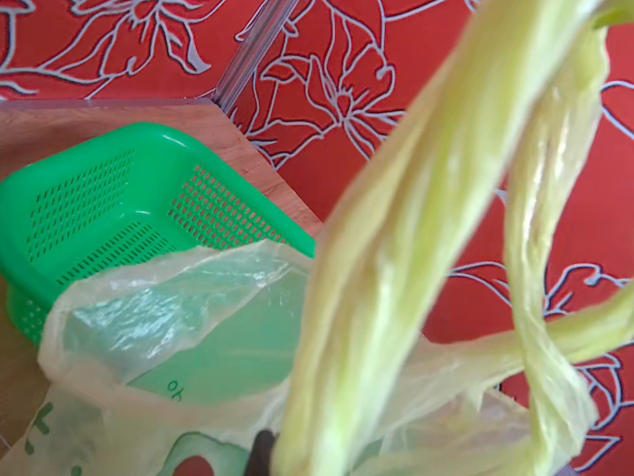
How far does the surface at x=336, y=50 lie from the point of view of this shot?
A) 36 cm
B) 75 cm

B)

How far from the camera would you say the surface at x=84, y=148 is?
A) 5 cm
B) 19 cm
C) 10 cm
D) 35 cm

D)

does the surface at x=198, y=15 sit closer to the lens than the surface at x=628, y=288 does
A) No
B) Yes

A)

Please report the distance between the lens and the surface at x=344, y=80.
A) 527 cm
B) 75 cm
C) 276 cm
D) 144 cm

B)

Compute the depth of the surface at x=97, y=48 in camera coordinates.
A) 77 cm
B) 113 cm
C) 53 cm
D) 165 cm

C)

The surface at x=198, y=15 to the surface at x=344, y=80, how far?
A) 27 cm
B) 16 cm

A)

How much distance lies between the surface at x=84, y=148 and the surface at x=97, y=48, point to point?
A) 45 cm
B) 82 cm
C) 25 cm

C)

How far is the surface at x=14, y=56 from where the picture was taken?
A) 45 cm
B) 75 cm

A)

